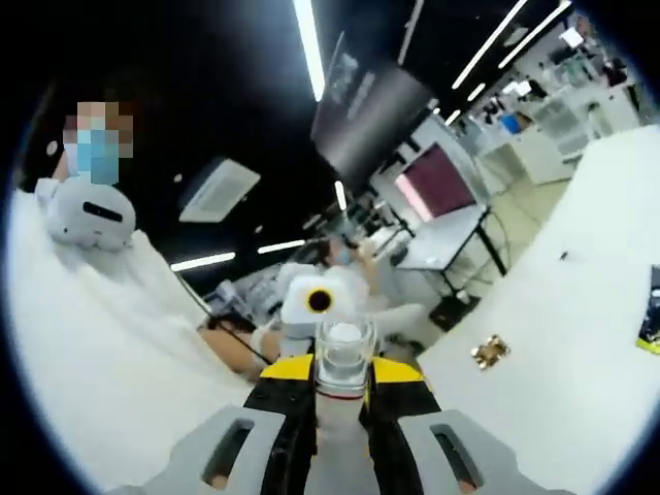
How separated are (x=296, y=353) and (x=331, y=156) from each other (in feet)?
2.846

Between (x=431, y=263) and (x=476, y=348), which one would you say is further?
(x=431, y=263)

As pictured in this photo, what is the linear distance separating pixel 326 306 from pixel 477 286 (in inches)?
72.89

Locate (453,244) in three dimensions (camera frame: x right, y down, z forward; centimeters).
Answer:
(29.4, -3.4, 53.5)

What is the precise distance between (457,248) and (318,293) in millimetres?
445

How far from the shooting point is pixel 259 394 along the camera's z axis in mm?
62

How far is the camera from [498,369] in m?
0.258

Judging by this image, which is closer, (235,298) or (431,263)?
(431,263)

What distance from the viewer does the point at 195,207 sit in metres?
2.023

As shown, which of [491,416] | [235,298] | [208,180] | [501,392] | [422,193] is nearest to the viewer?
[491,416]

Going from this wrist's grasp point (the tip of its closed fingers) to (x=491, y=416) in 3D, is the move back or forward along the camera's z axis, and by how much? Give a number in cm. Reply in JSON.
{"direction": "forward", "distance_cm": 6.8}

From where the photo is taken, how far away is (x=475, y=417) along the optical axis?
0.215 m

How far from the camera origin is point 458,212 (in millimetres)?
622

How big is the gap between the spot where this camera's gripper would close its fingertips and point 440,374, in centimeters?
33.9

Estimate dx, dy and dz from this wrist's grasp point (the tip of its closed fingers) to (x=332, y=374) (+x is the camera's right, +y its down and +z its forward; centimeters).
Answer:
(-1.7, 0.0, -3.4)

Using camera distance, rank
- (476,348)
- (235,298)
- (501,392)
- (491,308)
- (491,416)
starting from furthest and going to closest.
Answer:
(235,298) > (491,308) > (476,348) > (501,392) > (491,416)

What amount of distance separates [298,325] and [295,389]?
12.9 centimetres

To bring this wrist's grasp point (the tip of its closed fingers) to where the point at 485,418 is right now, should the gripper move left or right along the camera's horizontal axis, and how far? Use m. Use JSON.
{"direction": "right", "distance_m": 0.193}

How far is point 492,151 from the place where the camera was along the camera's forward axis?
231.4 centimetres

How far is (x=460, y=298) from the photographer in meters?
1.500

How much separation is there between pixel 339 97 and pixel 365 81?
0.142 meters

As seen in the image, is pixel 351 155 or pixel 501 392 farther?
pixel 351 155

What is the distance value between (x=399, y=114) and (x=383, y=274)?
1344 millimetres

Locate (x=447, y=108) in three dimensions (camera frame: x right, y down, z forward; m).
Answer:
(2.322, -3.349, 3.666)

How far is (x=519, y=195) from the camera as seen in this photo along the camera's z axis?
2.178 m

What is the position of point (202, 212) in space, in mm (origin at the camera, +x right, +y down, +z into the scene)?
(-1692, -539, 2195)

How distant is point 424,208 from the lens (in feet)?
2.565
